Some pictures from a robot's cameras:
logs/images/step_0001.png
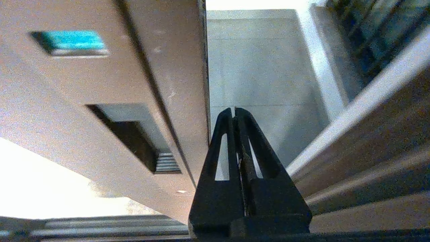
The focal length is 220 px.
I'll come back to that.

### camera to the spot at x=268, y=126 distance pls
Roughly 4.0 feet

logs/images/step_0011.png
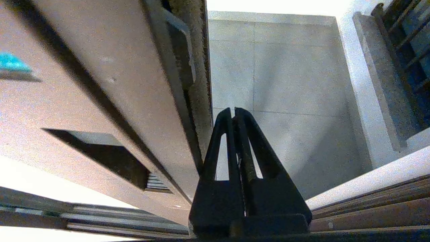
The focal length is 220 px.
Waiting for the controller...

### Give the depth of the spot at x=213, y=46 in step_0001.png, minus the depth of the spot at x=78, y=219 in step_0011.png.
1.5 feet

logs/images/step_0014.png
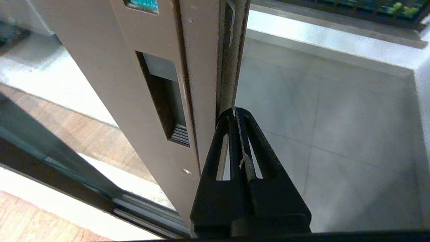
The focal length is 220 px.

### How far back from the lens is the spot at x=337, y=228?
Roughly 3.4 feet

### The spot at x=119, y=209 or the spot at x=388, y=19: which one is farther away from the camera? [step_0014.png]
The spot at x=388, y=19

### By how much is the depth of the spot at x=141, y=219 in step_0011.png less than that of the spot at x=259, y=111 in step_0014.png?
1.3 feet

